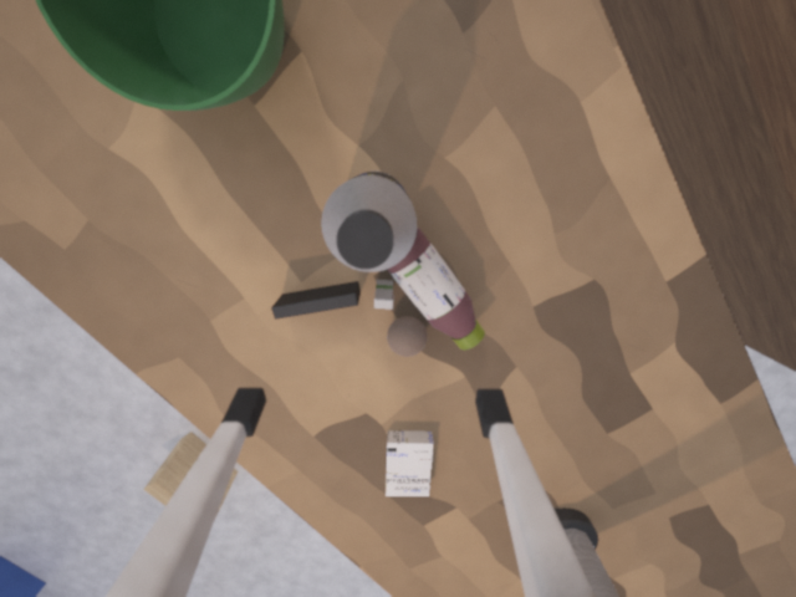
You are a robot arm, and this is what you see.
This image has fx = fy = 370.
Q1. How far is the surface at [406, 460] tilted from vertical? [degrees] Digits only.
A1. 90

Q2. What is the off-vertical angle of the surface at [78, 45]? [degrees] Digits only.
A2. 6

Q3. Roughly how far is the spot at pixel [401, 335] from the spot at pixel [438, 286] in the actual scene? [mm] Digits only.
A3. 60

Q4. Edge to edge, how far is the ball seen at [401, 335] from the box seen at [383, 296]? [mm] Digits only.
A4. 26

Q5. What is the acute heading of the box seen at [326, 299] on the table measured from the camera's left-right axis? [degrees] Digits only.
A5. 10

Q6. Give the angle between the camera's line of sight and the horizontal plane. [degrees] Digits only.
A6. 69

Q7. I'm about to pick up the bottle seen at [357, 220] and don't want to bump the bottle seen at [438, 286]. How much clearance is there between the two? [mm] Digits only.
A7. 7

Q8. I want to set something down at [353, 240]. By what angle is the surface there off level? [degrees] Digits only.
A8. 0

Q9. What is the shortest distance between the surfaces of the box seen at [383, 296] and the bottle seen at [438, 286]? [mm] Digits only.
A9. 7

